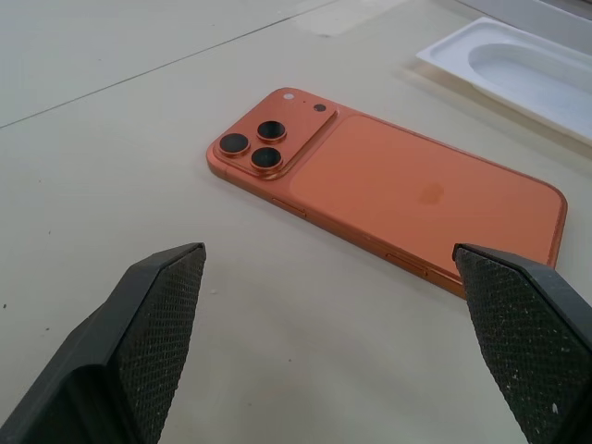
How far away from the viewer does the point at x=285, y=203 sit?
17.6 cm
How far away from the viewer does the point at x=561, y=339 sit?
6.1 cm
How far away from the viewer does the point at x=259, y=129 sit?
19.8 cm
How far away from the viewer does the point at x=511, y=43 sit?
29.0 cm
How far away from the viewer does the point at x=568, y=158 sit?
21.8 cm
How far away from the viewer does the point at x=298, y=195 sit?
17.3 cm
